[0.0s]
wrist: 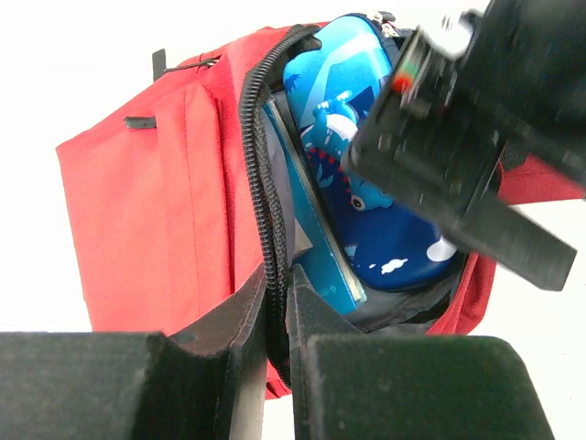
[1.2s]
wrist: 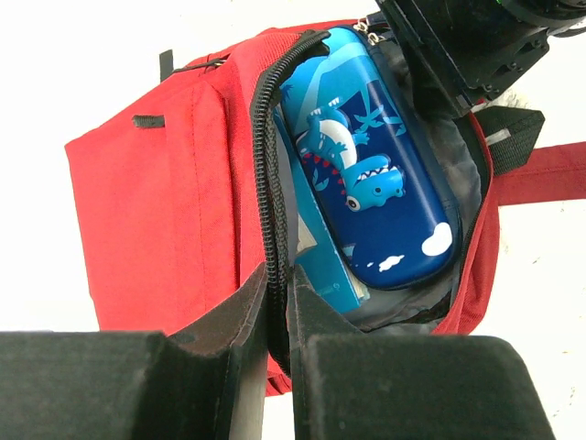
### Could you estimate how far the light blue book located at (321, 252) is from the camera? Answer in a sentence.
The camera is 32.6 centimetres from the light blue book located at (321, 252).

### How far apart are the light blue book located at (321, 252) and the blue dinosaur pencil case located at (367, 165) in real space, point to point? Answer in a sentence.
I get 9.2 centimetres.

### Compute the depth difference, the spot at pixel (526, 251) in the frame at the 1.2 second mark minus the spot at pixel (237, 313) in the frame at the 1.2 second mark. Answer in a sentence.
It's 19.3 centimetres farther away.

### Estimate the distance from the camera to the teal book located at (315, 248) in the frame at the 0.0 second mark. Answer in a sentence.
It's roughly 32.3 centimetres from the lens.

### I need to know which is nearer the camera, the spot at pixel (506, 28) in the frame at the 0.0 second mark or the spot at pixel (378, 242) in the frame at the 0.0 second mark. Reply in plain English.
The spot at pixel (506, 28) in the frame at the 0.0 second mark.

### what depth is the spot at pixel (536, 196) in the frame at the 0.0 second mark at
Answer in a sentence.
It's roughly 27.3 centimetres from the lens.

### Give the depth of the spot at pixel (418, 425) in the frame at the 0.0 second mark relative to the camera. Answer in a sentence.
The camera is 2.9 centimetres from the spot at pixel (418, 425) in the frame at the 0.0 second mark.

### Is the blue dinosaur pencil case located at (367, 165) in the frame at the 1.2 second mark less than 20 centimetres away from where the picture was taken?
No

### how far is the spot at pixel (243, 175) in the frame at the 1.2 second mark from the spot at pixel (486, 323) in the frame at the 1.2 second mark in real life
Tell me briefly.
Around 23.4 centimetres.

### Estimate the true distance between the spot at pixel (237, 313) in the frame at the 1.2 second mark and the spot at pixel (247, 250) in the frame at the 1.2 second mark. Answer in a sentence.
The distance is about 16.8 centimetres.

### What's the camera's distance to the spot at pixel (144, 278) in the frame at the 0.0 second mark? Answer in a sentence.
The depth is 31.6 centimetres.

